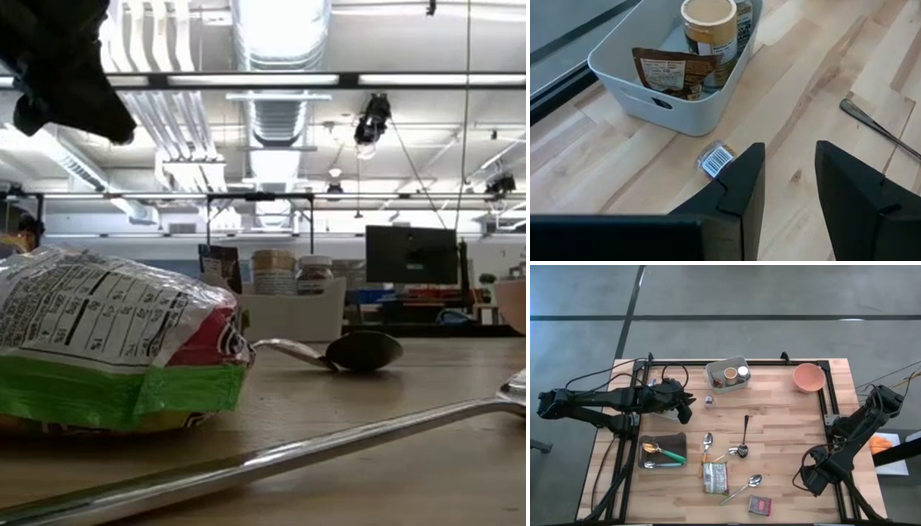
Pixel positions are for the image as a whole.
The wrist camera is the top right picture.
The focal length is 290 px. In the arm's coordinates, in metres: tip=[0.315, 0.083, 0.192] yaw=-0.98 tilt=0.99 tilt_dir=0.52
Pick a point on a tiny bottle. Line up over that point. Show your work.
Tiny bottle: pixel (715, 158)
Spot straight below the gripper: (752, 250)
Offset right in the picture ≈ -0.042 m
Offset up in the picture ≈ 0.074 m
Picture right, in the arm's axes = (cos(yaw), sin(yaw)) = (cos(-0.98), sin(-0.98)) = (0.557, -0.830)
Picture up, in the arm's axes = (-sin(yaw), cos(yaw)) = (0.830, 0.557)
Move = offset right · picture right + offset up · picture up = -0.042 · (0.557, -0.830) + 0.074 · (0.830, 0.557) = (0.038, 0.076) m
Target = tip + move = (0.315, 0.083) + (0.038, 0.076) = (0.353, 0.159) m
Distance to move = √(0.038² + 0.076²) = 0.085 m
Lined up before moving (within 0.02 m)? 0.085 ≥ 0.02, so no
